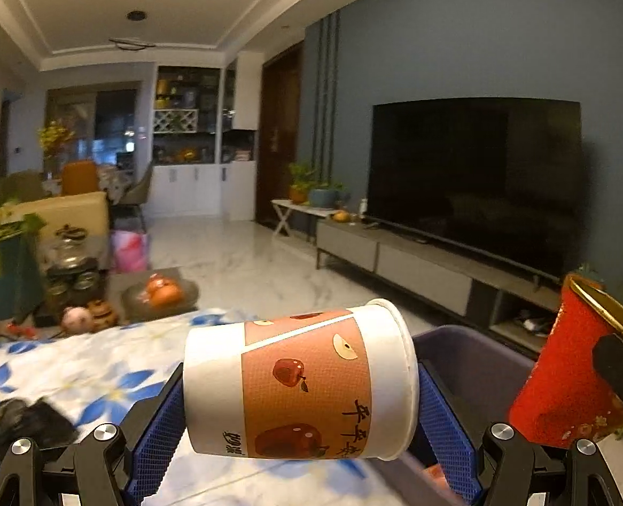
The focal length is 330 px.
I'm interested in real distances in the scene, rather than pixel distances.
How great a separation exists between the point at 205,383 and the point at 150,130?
4.880 metres

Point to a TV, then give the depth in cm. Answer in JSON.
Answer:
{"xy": [473, 183], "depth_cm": 149.5}

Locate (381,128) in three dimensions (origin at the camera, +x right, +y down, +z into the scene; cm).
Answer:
(46.0, -82.6, 200.9)

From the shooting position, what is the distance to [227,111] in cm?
431.5

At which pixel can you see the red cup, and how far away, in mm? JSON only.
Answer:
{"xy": [569, 370], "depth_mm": 101}

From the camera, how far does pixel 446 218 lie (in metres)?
1.675

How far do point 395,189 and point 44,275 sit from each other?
1887mm

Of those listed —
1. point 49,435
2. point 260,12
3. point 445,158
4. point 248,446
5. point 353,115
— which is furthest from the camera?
point 260,12

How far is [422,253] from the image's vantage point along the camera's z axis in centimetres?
162.9

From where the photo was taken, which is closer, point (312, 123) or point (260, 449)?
point (260, 449)

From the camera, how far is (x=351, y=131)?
8.357 feet

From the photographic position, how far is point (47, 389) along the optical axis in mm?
247

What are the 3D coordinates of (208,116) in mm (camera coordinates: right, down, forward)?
(-1493, -2027, 4330)

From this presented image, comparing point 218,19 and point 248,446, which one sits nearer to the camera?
point 248,446

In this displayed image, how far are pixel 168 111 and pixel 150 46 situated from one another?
1343 mm

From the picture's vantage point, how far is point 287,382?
9.2cm

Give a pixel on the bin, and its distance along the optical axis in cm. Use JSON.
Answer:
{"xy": [462, 370], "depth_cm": 37.3}

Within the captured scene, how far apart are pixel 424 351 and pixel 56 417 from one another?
39.2 centimetres

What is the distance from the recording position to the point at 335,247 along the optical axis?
7.201ft

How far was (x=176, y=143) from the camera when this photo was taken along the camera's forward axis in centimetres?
424.5
